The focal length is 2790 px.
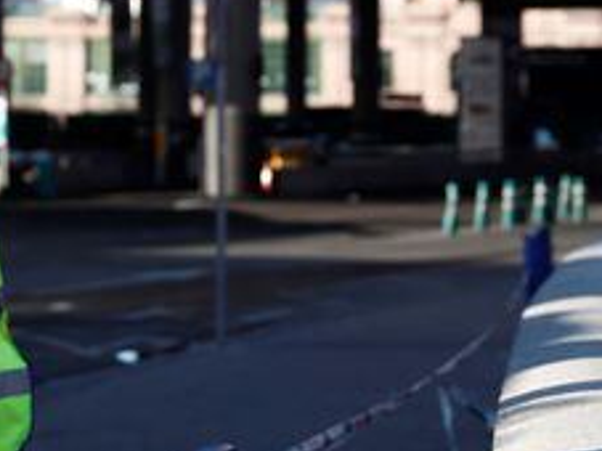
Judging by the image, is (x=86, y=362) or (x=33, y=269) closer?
(x=86, y=362)

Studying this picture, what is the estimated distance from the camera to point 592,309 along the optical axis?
9.73 metres

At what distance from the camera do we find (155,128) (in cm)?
6608

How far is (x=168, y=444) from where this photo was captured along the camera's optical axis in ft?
47.1

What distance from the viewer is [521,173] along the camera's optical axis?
71458mm

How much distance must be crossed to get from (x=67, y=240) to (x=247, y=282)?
360 inches

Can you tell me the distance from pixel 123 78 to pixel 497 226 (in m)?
21.7

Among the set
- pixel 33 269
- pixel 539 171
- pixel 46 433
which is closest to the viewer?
pixel 46 433

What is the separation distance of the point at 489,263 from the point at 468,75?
1411 centimetres

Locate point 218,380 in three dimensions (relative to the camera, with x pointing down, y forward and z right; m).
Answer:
(0.99, 17.85, -0.53)

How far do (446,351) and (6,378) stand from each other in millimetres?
14110

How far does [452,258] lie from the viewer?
1366 inches

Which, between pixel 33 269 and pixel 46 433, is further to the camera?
pixel 33 269

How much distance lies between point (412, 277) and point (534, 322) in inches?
839

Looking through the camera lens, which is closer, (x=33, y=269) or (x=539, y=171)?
(x=33, y=269)

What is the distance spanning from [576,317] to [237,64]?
4809 centimetres

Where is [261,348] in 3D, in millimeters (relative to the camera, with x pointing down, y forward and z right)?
(905, 20472, -292)

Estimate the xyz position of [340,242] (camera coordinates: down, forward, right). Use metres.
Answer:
(0.24, 38.72, 0.55)

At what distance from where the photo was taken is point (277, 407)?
1615 centimetres

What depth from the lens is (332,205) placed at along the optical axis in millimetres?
53849

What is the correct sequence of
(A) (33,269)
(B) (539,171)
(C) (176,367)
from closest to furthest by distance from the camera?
(C) (176,367), (A) (33,269), (B) (539,171)

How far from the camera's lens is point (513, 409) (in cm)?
697

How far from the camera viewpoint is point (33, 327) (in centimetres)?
2335
